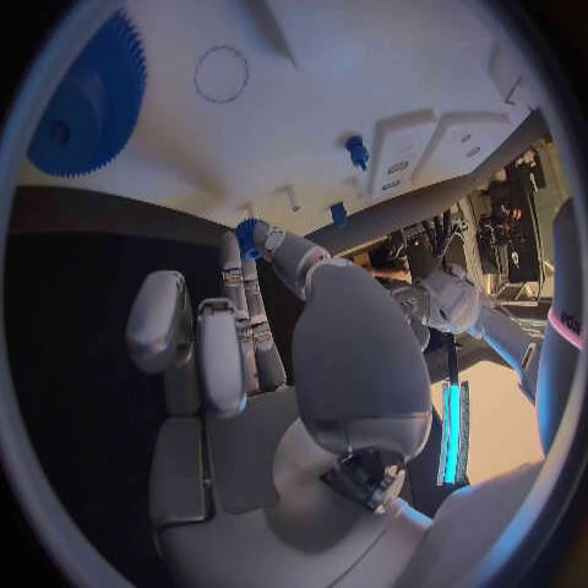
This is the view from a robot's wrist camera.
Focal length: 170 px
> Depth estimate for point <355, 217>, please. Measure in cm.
29 cm
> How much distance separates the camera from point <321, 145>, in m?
0.10 m
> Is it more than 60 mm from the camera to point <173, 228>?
yes
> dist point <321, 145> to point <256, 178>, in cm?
5 cm
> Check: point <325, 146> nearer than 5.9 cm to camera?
no
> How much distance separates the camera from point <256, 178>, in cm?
12 cm
